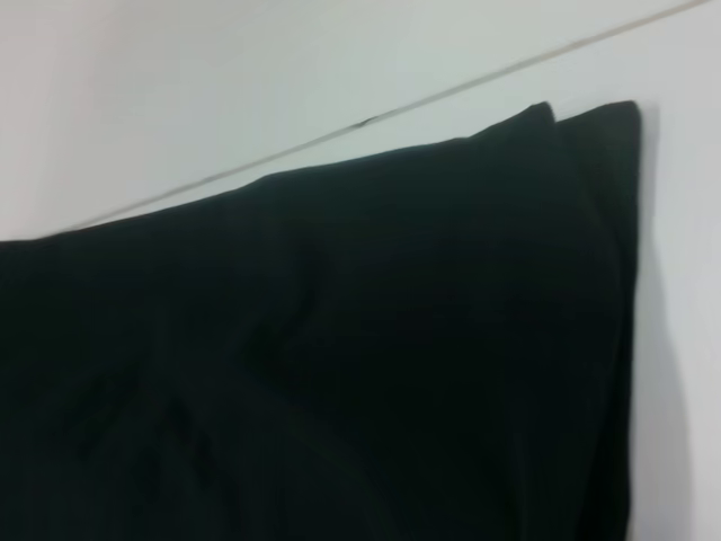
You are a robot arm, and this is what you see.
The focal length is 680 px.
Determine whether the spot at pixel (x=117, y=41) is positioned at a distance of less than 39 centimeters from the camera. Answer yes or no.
no
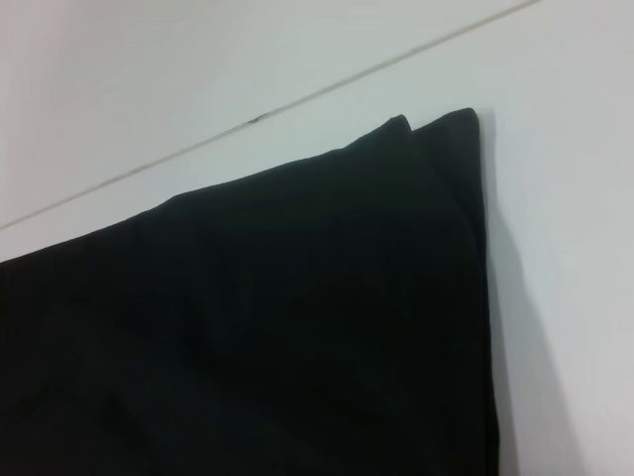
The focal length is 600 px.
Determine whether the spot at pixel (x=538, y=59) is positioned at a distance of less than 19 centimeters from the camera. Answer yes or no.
no
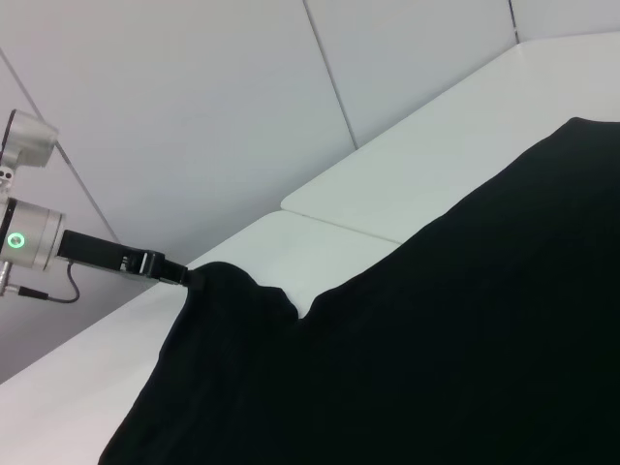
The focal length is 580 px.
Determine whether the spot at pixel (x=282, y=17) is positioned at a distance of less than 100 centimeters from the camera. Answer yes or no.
yes
